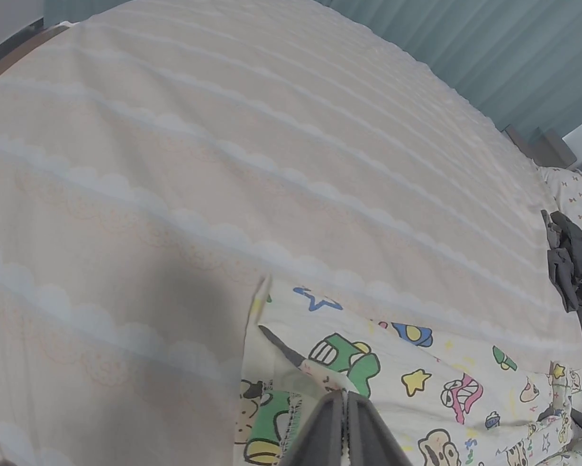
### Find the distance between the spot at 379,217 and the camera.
21.7 cm

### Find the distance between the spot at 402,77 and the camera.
53.2 cm

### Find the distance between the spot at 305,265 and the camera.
16.4 cm

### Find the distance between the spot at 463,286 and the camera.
20.9 cm

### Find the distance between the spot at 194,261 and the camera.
14.3 cm

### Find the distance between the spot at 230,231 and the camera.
16.1 cm

